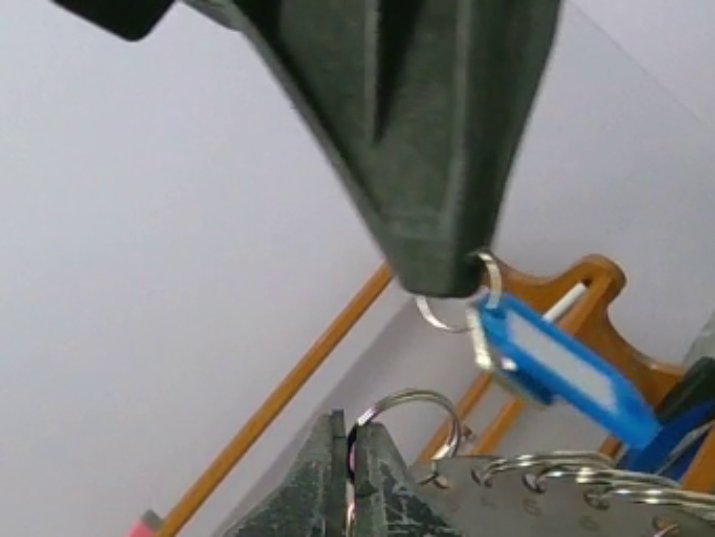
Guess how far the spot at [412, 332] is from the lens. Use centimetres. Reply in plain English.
From the lens, the spot at [412, 332] is about 78 centimetres away.
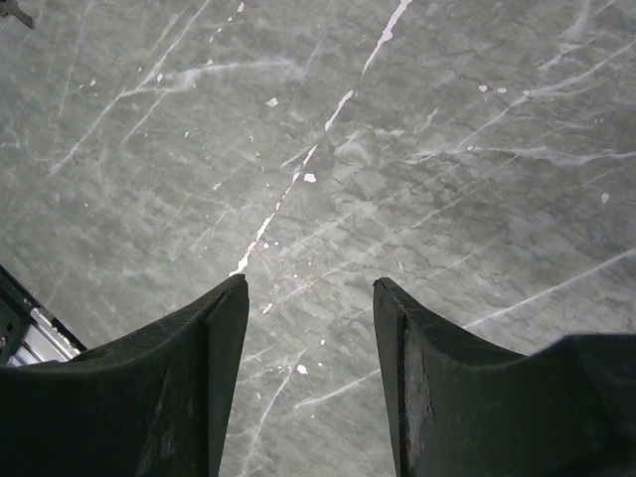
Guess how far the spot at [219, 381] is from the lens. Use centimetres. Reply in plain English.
From the lens, the spot at [219, 381] is about 11 centimetres away.
